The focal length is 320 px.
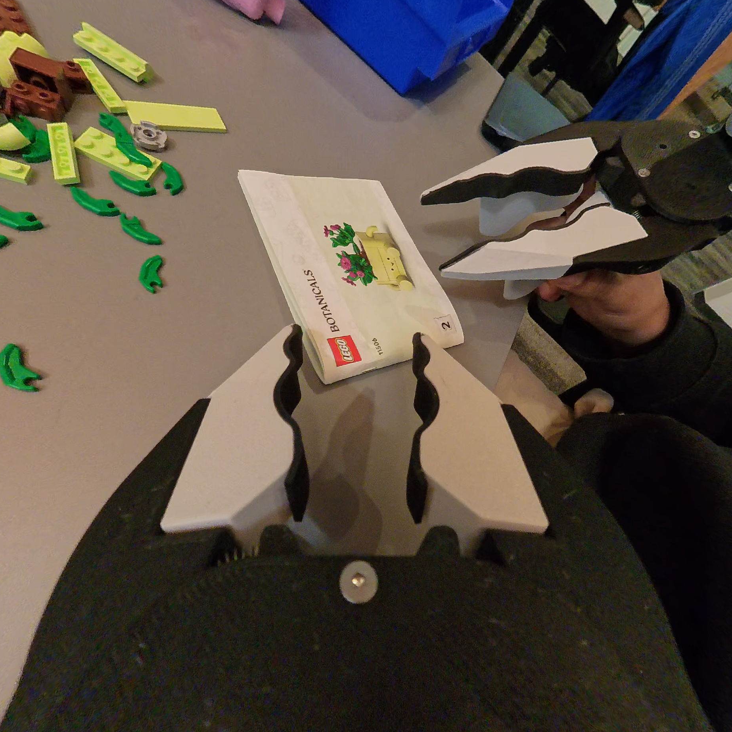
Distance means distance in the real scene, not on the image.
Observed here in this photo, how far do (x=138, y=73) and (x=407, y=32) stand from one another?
0.209 meters

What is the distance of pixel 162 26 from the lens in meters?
0.202

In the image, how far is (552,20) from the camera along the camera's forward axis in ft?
4.886

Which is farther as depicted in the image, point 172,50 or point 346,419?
point 172,50

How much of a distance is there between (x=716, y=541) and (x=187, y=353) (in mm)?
250

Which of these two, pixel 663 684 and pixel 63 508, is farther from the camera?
pixel 63 508

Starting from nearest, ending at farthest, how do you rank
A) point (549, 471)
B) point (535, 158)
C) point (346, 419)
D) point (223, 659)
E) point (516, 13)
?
point (223, 659), point (549, 471), point (346, 419), point (535, 158), point (516, 13)

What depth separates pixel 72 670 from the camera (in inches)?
1.74

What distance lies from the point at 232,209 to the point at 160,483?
6.24 inches

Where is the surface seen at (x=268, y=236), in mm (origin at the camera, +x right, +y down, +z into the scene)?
(-55, -73, 179)

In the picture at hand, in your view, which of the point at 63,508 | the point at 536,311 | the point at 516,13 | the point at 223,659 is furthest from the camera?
the point at 516,13

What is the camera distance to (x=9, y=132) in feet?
0.430

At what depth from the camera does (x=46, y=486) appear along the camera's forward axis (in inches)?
4.22

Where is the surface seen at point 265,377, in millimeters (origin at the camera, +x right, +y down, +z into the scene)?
(-32, 4, 102)

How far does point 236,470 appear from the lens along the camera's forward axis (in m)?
0.072

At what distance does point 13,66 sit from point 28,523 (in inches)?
7.54

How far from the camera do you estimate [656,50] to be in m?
1.297

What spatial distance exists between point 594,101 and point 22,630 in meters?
2.296

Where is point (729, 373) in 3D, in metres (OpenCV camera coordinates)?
(0.307, 0.007, 0.270)

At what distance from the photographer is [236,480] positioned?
70 millimetres

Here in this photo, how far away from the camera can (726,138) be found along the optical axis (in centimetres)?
17.3
